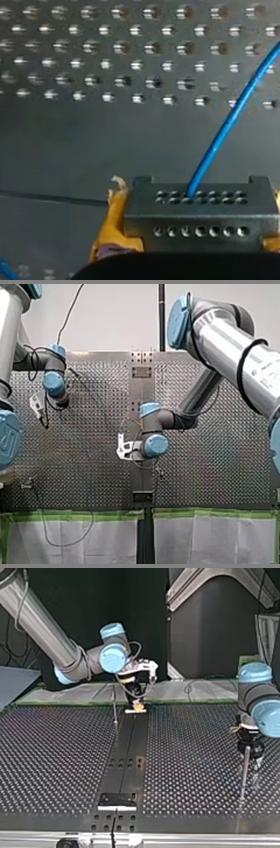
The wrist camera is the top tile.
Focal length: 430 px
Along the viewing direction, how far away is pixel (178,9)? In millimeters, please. 249 millimeters.
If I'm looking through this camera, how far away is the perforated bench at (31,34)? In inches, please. 11.2 inches.
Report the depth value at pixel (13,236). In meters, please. 0.317 meters.
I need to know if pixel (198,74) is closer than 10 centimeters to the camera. No.
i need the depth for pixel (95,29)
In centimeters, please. 26.9 centimeters.
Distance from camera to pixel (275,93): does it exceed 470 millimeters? No.
